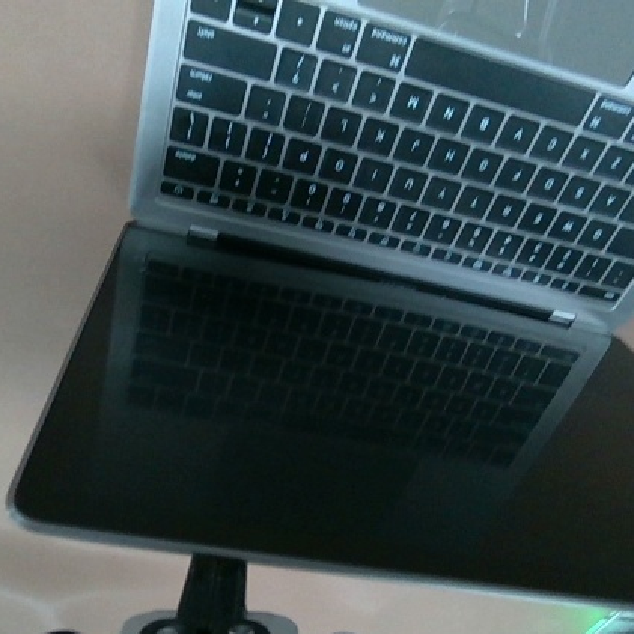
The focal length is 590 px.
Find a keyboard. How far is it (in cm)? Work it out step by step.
Location: (326, 121)
Opposite edges: (415, 256), (465, 51)
Apparent size = √((465 − 415)² + (256 − 51)²) = 211 px
Physical size ≈ 10.1 cm
Distance from the camera = focal length × physical size ÷ apparent size = 590 × 10.1 ÷ 211 = 28.2 cm
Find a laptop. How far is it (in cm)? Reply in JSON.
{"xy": [408, 210], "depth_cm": 30.6}
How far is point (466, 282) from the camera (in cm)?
33.3
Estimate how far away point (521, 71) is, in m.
0.267
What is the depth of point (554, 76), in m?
0.269
